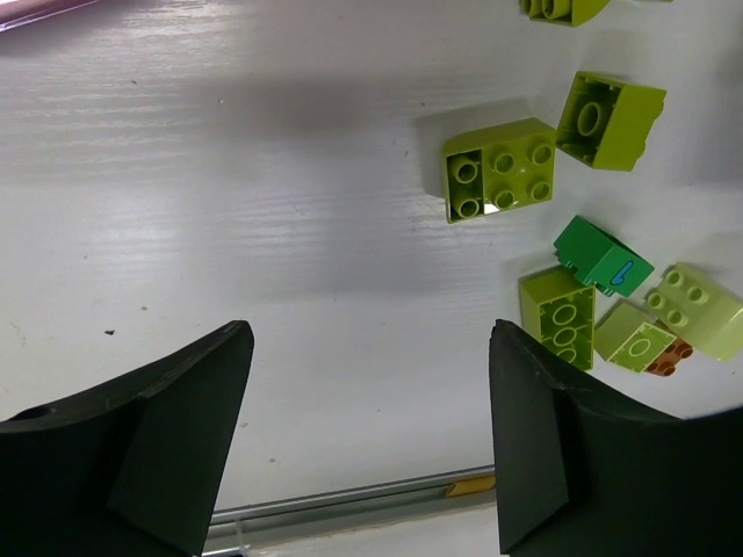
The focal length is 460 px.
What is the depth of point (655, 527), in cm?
5.0
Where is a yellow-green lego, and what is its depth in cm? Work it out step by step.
Pixel: (558, 306)
Opposite edges: (523, 318), (593, 318)
Apparent size = 593 − 523 = 70 px
Real size ≈ 3.6 cm
Distance from the camera = focal length × real size ÷ apparent size = 460 × 3.6 ÷ 70 = 23.7 cm
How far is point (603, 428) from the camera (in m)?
0.061
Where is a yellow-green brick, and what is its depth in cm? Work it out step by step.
Pixel: (630, 342)
Opposite edges: (603, 320), (655, 359)
Apparent size = √((655 − 603)² + (359 − 320)²) = 65 px
Real size ≈ 3.8 cm
Distance from the camera = focal length × real size ÷ apparent size = 460 × 3.8 ÷ 65 = 26.9 cm
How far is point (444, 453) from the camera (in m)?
0.319
